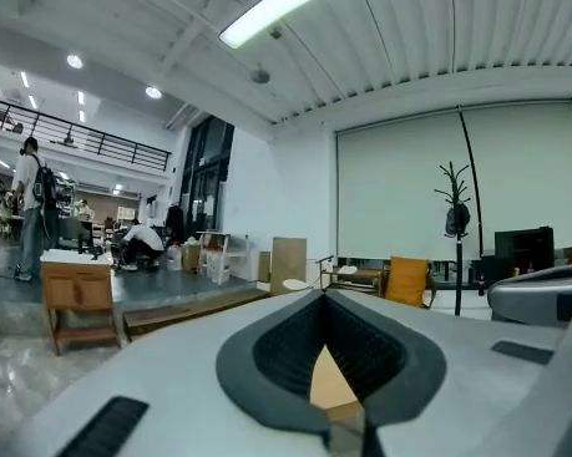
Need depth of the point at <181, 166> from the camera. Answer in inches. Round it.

approximately 221 in

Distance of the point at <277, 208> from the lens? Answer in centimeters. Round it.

approximately 305 cm

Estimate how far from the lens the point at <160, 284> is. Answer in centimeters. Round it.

approximately 251 cm

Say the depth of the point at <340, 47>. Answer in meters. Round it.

approximately 1.33 m

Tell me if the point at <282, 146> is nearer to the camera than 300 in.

yes

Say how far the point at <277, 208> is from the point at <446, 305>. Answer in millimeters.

approximately 2638 mm

